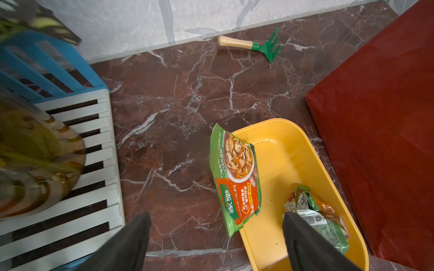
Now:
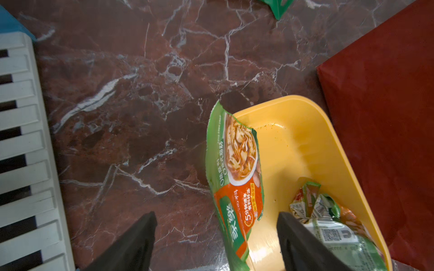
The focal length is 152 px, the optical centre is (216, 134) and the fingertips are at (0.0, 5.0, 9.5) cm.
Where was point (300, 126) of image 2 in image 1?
[289, 141]
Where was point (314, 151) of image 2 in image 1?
[300, 161]
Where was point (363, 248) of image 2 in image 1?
[330, 229]
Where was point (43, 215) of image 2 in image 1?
[111, 199]
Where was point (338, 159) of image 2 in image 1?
[317, 166]
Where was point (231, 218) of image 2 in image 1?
[228, 199]
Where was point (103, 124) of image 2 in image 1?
[147, 142]
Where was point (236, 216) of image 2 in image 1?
[234, 201]
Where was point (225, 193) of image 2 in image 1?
[223, 183]
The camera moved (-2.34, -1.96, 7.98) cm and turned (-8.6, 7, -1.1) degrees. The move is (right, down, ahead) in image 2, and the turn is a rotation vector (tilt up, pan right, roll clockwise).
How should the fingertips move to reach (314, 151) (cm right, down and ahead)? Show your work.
In image 1: (300, 161)
Lens distortion: small
With the camera's turn undone = (300, 161) rotated by (8.6, -7, 1.1) degrees = (276, 138)
Disparity in x = 276 − 314 = -38 px
Pixels from centre = 276 − 216 = 60 px
Depth = (focal length × move right − pixels from centre × move ahead) ÷ disparity = (152 × (-2.34) − 60 × 7.98) ÷ (-38) = (-355.68 − 478.8) ÷ (-38) = -834.48 ÷ (-38) = 22.0 cm
Right of the camera ≈ 14.2 cm
Down from the camera ≈ 2.3 cm
Offset = (right, down, depth) − fingertips = (14.2, 2.3, 22.0) − (0.0, 5.0, 9.5) = (14.2, -2.7, 12.5) cm
Would closing now pinch that exact spot? no
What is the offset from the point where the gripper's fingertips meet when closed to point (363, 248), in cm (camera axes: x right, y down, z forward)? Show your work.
In image 1: (330, 229)
Lens distortion: small
With the camera's turn undone = (330, 229) rotated by (8.6, -7, 1.1) degrees = (295, 196)
Disparity in x = 295 − 363 = -68 px
Pixels from centre = 295 − 216 = 79 px
Depth = (focal length × move right − pixels from centre × move ahead) ÷ disparity = (152 × (-2.34) − 79 × 7.98) ÷ (-68) = (-355.68 − 630.42) ÷ (-68) = -986.1 ÷ (-68) = 14.5 cm
Right of the camera ≈ 14.1 cm
Down from the camera ≈ 10.2 cm
Offset = (right, down, depth) − fingertips = (14.1, 10.2, 14.5) − (0.0, 5.0, 9.5) = (14.1, 5.2, 5.0) cm
Would closing now pinch that exact spot? no
